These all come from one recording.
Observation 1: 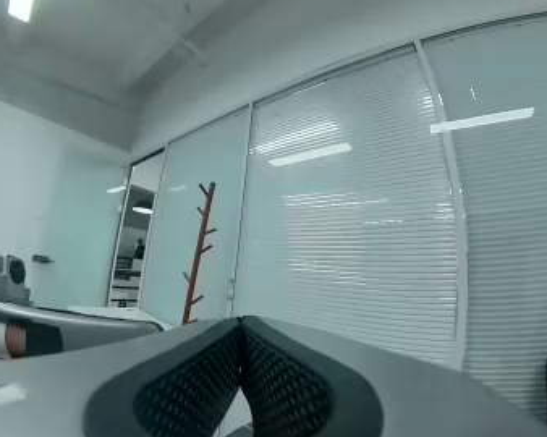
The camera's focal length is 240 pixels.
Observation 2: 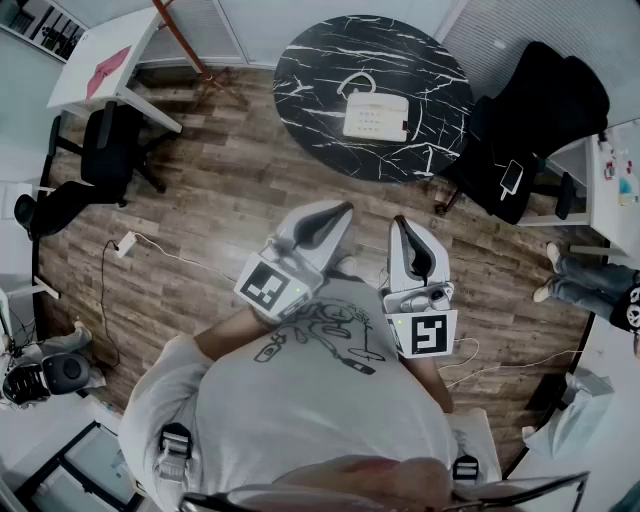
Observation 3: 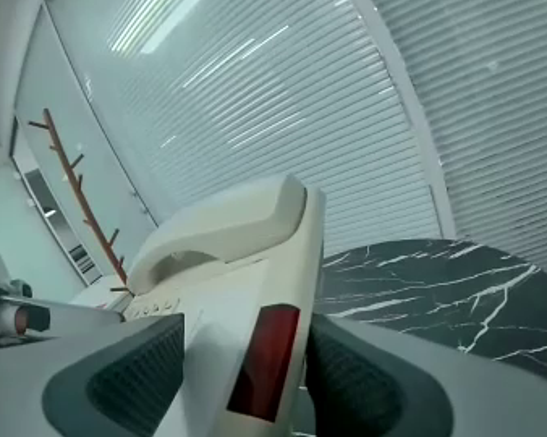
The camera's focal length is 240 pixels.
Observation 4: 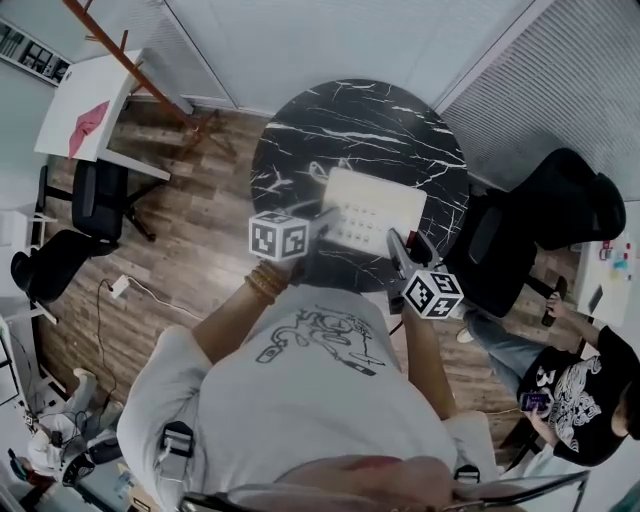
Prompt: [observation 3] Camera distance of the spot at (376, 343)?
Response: 7 cm

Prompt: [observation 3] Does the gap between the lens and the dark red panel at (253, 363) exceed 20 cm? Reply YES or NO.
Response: NO

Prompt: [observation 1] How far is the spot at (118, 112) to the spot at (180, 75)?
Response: 118 cm

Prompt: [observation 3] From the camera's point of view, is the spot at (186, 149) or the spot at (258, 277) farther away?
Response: The spot at (186, 149)

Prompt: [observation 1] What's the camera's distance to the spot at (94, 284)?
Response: 284 cm

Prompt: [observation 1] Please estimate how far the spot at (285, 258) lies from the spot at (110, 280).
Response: 298 cm

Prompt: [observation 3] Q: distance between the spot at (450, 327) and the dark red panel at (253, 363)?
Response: 52 cm

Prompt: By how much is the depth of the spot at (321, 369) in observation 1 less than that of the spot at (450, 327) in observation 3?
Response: 35 cm

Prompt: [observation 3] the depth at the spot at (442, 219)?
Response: 61 cm

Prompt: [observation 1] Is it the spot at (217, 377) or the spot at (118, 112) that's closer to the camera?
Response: The spot at (217, 377)

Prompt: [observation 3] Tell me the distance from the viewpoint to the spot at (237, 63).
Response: 65 cm

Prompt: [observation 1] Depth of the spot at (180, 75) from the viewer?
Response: 283 cm

